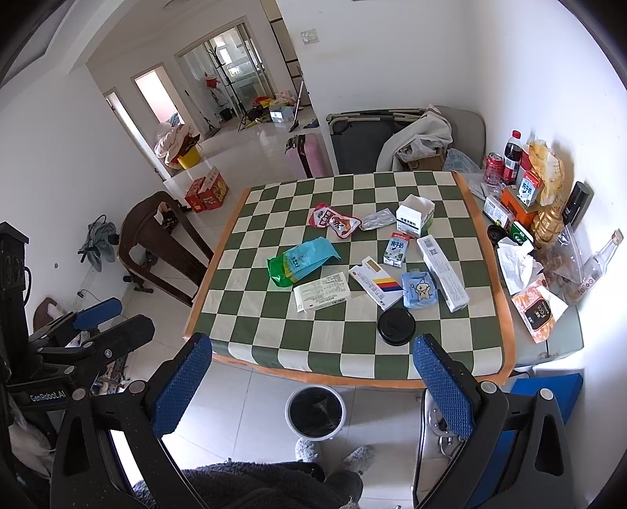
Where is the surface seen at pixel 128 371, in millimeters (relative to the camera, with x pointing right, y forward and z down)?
(-1581, 1487, 918)

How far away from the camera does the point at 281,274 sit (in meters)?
0.640

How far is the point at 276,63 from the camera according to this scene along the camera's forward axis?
283.8 cm

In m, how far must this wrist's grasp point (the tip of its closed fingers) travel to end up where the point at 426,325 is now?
0.459

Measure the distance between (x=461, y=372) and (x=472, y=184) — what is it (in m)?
0.849

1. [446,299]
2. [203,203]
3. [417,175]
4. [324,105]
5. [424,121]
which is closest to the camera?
[446,299]

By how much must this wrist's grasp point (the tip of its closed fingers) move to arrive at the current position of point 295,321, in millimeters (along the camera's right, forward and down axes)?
(-41, 464, 103)

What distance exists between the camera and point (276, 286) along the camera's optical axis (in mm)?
674

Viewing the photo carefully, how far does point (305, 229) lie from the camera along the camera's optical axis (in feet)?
2.530

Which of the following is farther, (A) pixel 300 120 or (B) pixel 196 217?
(A) pixel 300 120

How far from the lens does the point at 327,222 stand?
2.464 ft

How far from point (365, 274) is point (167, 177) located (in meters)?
4.051

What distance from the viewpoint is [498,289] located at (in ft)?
1.527

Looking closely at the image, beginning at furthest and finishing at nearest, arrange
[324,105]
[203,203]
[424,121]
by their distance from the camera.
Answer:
[203,203]
[324,105]
[424,121]

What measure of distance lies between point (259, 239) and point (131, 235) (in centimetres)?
63.7

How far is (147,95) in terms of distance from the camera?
103.71 inches

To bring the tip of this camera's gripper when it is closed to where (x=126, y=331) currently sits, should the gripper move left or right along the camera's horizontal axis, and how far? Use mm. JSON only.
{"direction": "left", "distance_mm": 115}

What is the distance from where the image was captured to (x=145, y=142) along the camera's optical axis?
9.119 feet

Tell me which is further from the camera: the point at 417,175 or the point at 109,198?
the point at 109,198

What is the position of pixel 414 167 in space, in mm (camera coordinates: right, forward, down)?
(555, 1147, -531)

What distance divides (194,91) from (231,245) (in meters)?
4.620

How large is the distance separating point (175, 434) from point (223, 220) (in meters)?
1.863

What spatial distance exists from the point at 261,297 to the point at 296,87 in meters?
3.965

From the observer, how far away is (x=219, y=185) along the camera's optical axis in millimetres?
2287

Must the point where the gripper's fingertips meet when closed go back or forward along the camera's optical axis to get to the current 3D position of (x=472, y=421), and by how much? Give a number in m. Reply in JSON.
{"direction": "back", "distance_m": 0.072}

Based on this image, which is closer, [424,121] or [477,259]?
[477,259]

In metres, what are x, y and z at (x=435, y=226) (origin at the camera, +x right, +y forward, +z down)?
(0.365, 0.639, -0.115)
